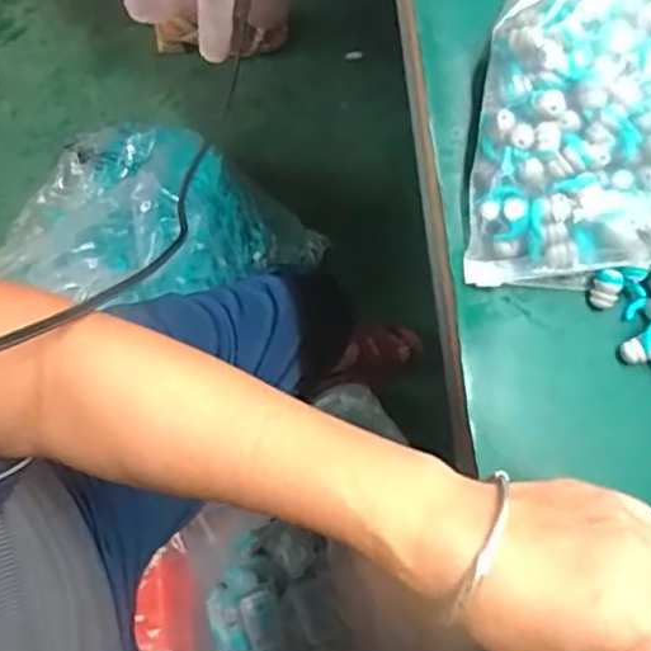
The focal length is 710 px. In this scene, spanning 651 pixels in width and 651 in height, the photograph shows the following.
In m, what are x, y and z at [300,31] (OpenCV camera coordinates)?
(-0.044, -0.497, 1.154)

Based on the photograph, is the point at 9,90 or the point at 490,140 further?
the point at 9,90

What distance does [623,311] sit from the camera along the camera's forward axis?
1.256 ft

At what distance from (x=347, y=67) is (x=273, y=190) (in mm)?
290

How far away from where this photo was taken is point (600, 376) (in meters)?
0.38

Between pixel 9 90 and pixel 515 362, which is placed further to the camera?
pixel 9 90

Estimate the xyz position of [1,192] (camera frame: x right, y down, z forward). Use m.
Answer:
(-0.529, -0.218, 1.095)

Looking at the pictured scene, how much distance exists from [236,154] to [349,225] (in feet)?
0.69

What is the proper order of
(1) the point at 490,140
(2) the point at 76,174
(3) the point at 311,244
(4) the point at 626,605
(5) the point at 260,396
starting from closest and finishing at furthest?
(4) the point at 626,605, (5) the point at 260,396, (1) the point at 490,140, (2) the point at 76,174, (3) the point at 311,244

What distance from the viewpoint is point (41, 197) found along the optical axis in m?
0.99

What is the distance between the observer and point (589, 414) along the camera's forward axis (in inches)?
14.82

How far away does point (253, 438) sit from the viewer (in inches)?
12.09

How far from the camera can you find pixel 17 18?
1163 mm

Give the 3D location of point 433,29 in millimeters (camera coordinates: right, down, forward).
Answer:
(61, -171, 402)

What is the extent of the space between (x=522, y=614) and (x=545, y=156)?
0.20 m

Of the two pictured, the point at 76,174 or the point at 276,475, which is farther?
the point at 76,174

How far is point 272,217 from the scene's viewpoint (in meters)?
1.06

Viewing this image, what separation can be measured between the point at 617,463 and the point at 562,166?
0.15 m

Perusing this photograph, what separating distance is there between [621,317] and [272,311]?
0.29 m

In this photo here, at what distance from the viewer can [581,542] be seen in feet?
0.97

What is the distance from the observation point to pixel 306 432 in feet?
1.04

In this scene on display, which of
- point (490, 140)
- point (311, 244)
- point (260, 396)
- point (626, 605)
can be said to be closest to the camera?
point (626, 605)

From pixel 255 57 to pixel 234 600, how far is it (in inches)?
32.90
